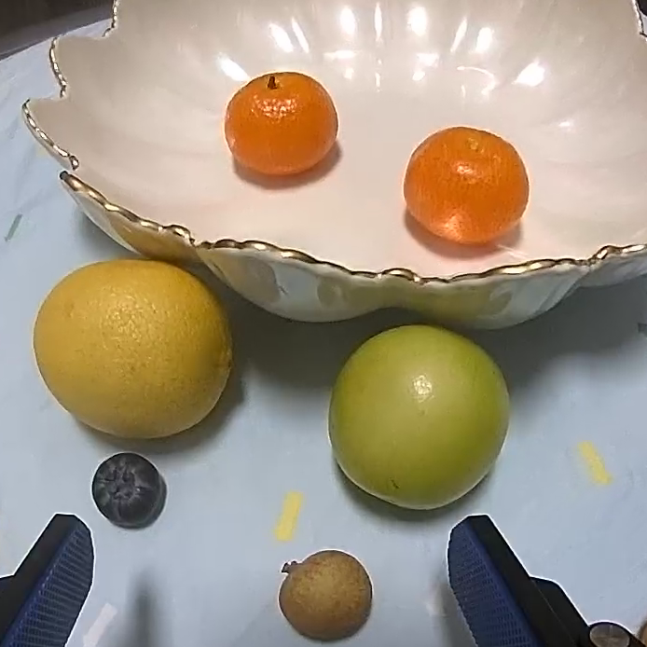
To look directly at the blueberry, should a person facing the camera head-on turn right or left?
A. left
B. right
Answer: B
To narrow the gap between the green apple and the blueberry by nudging only the blueberry, which side of the blueberry do you touch, left or right, in the camera's view?
A. left
B. right
Answer: A
If an opening were sized for the blueberry but the green apple needed to pass through, would it be too wide or too narrow?
A. too narrow
B. too wide
Answer: A
After setting the jaws for the green apple and then reaching for the blueberry, is the jaw gap too wide or too narrow?
A. too narrow
B. too wide
Answer: B
